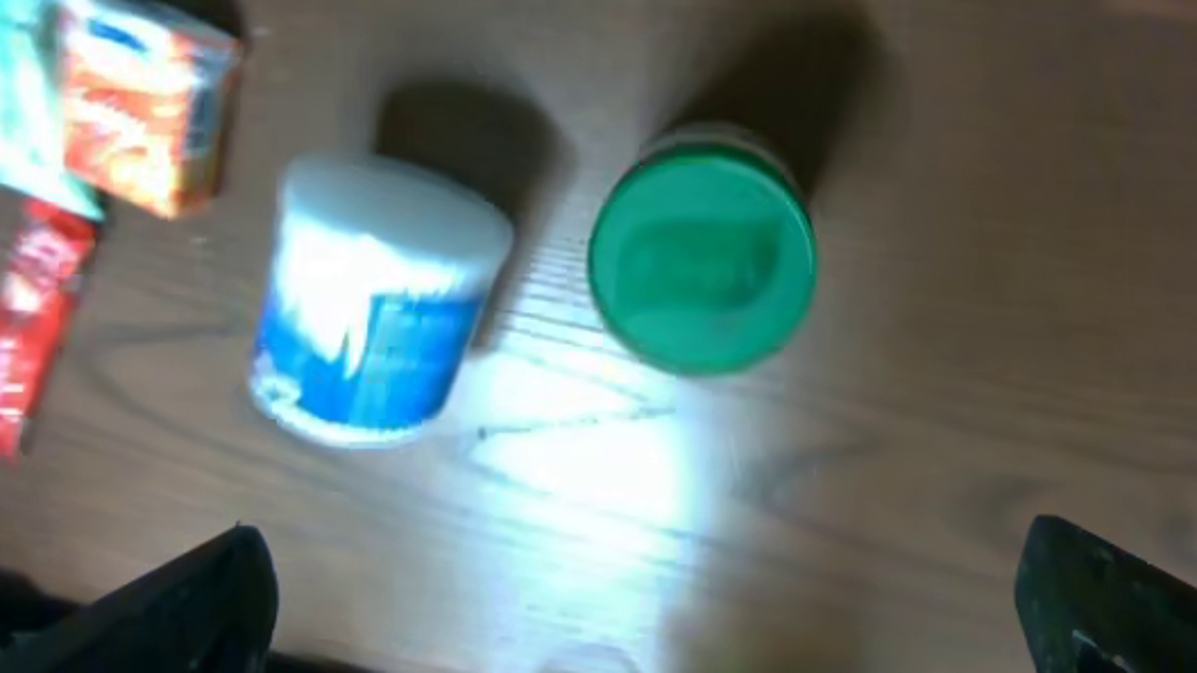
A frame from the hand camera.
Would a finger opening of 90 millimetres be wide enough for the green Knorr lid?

Yes.

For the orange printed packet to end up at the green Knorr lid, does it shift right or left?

Right.

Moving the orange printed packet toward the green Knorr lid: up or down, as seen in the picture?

Down.

